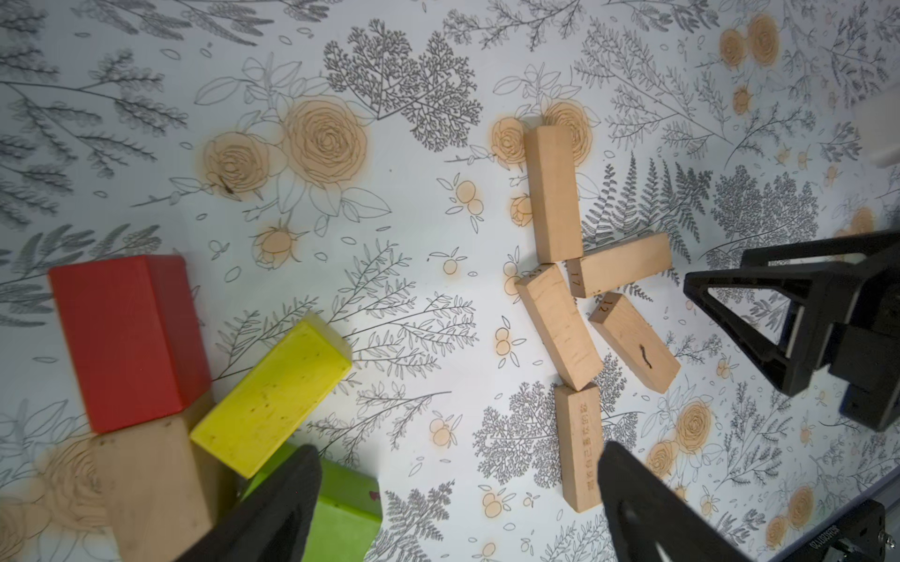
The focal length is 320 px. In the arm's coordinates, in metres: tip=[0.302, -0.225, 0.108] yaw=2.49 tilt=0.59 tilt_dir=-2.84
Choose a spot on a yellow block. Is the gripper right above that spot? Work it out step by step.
Yellow block: at (270, 403)
Going straight down, the gripper lands at: (398, 375)
Gap right in the image ≈ -0.058 m
Gap up in the image ≈ 0.004 m
Image right, in the arm's axes = (cos(yaw), sin(yaw)) = (cos(2.49), sin(2.49)) = (-0.795, 0.606)
Image up, in the arm's axes = (-sin(yaw), cos(yaw)) = (-0.606, -0.795)
Move = gap right · image right + gap up · image up = -0.058 · (-0.795, 0.606) + 0.004 · (-0.606, -0.795) = (0.044, -0.038) m
New position = tip + move = (0.302, -0.225) + (0.044, -0.038) = (0.346, -0.263) m
Distance to move = √(0.044² + (-0.038)²) = 0.058 m
Lined up (within 0.02 m)? 0.058 ≥ 0.02, so no
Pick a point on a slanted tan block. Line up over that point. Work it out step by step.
Slanted tan block: at (545, 295)
Going straight down, the gripper lands at: (398, 375)
Gap right in the image ≈ 0.085 m
Gap up in the image ≈ 0.041 m
Image right, in the arm's axes = (cos(yaw), sin(yaw)) = (cos(2.49), sin(2.49)) = (-0.795, 0.606)
Image up, in the arm's axes = (-sin(yaw), cos(yaw)) = (-0.606, -0.795)
Move = gap right · image right + gap up · image up = 0.085 · (-0.795, 0.606) + 0.041 · (-0.606, -0.795) = (-0.092, 0.019) m
New position = tip + move = (0.302, -0.225) + (-0.092, 0.019) = (0.210, -0.206) m
Distance to move = √((-0.092)² + 0.019²) = 0.094 m
Lined up already (within 0.02 m)? 0.094 ≥ 0.02, so no
